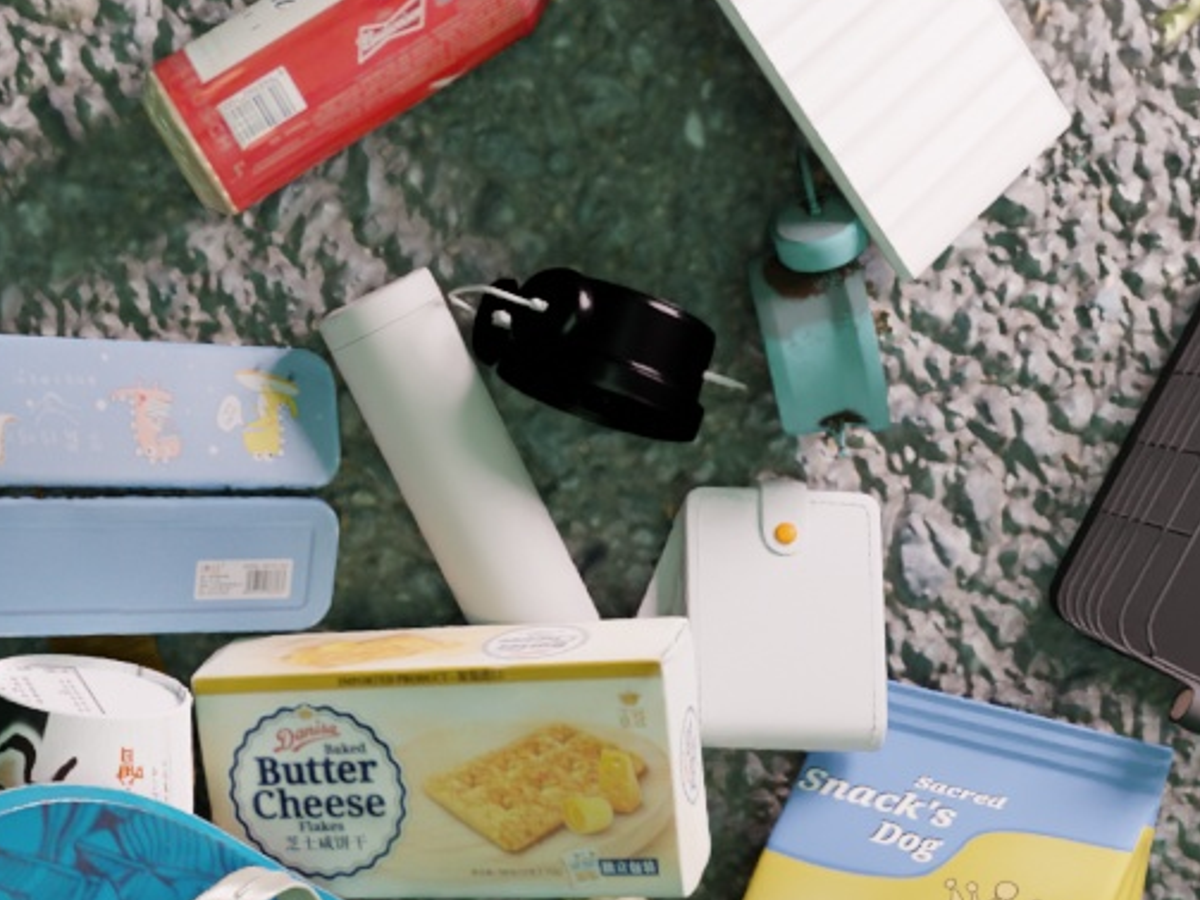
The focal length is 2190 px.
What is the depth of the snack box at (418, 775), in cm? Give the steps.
Edge pixels: (203, 775), (704, 756)
True span ≈ 21.2 cm
Apparent span = sqrt((704 - 203)^2 + (775 - 756)^2) = 501 px
Depth = focal length * true span / apparent span = 2190 * 21.2 / 501 = 92.7 cm
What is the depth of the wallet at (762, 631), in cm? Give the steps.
Edge pixels: (766, 481), (766, 749)
True span ≈ 11.6 cm
Apparent span = 749 - 481 = 268 px
Depth = focal length * true span / apparent span = 2190 * 11.6 / 268 = 94.8 cm
